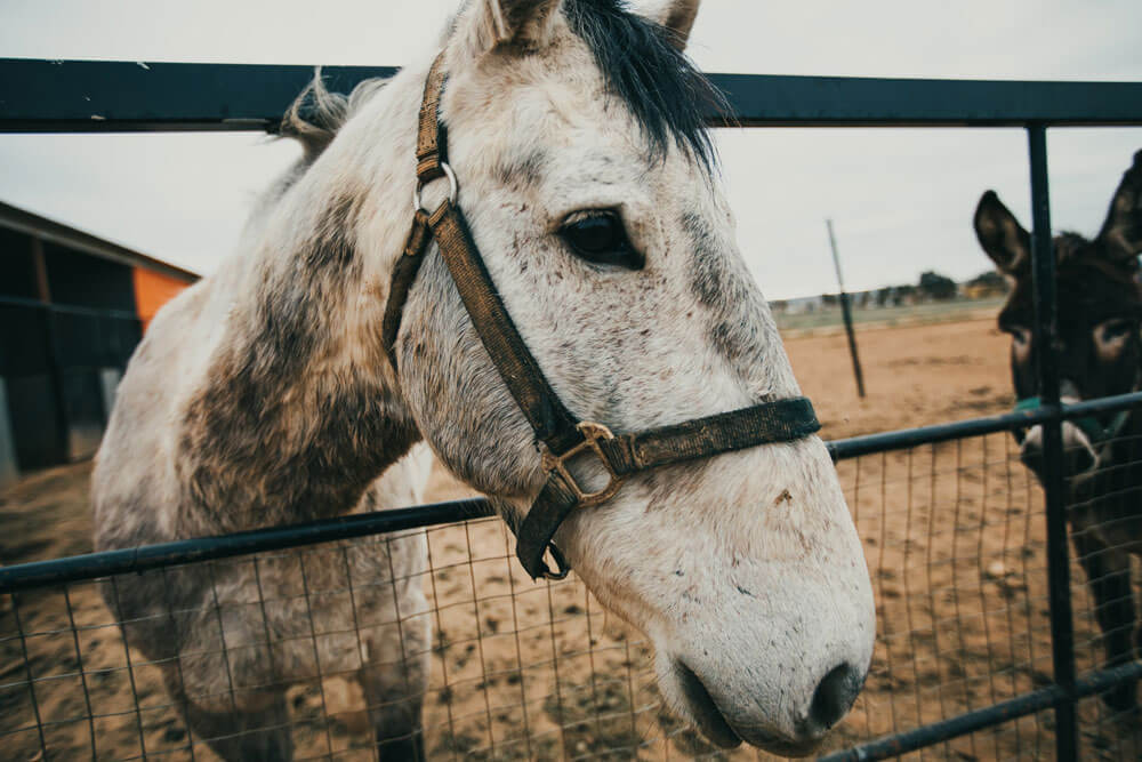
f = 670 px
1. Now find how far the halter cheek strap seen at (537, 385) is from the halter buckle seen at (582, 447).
The distance is about 5.1 centimetres.
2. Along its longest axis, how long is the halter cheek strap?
Around 23.1 centimetres long.
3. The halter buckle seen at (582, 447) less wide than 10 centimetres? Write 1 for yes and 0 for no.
1
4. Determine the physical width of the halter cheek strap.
Just about 2.3 centimetres.
